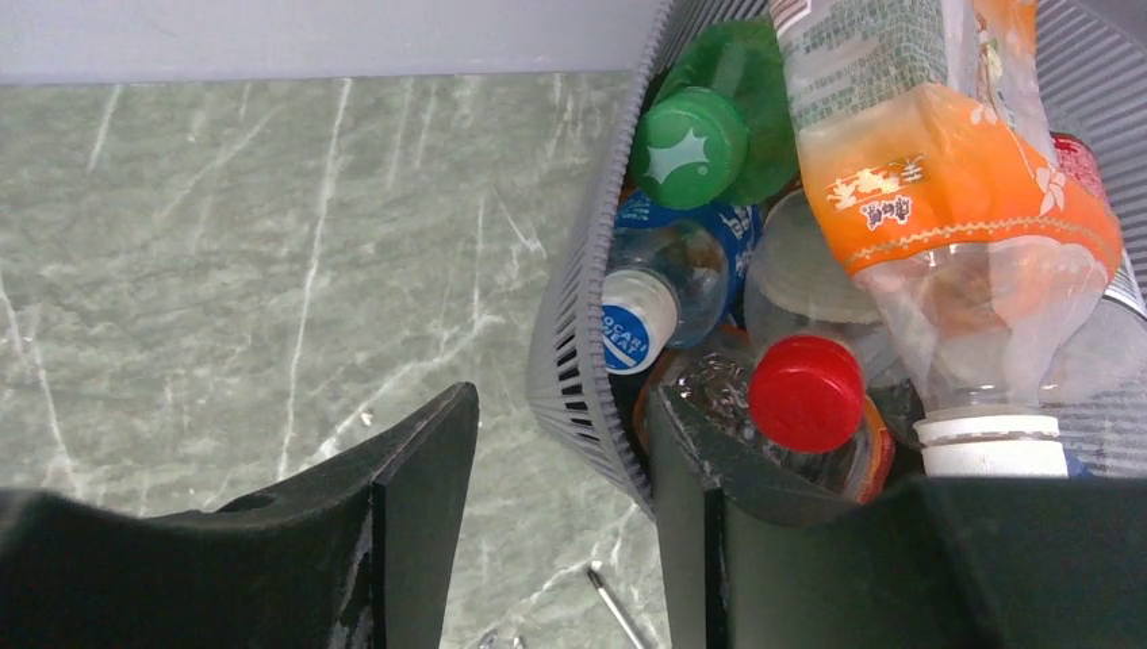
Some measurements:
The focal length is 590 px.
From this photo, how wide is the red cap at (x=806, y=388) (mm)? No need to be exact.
32
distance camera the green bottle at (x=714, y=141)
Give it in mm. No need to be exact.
156
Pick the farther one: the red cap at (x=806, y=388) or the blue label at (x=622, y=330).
blue label
